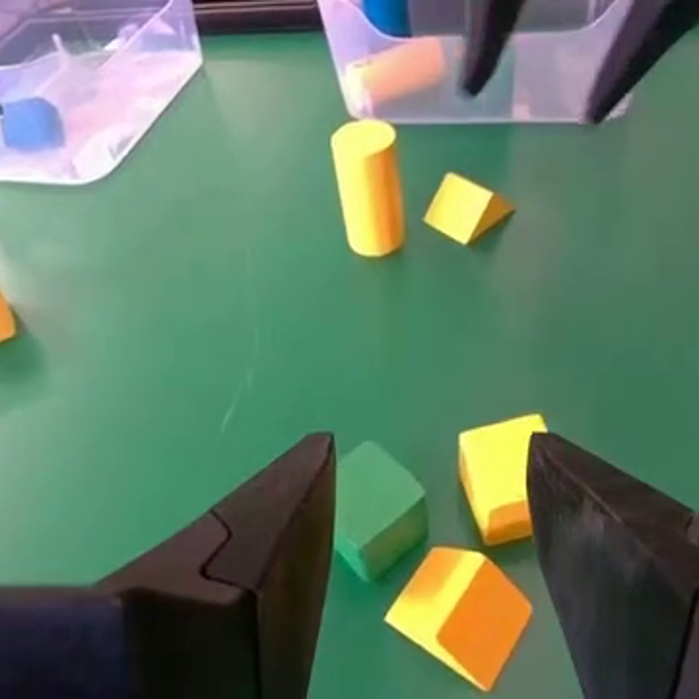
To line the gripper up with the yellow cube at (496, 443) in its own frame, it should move 2.8 centimeters right and 4.5 centimeters down.
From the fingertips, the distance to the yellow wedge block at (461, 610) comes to 9.9 centimeters.
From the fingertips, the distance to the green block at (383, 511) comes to 9.6 centimeters.
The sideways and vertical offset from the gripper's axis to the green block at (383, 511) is 1.0 centimeters left and 5.9 centimeters down.
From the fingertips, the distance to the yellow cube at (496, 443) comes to 10.7 centimeters.
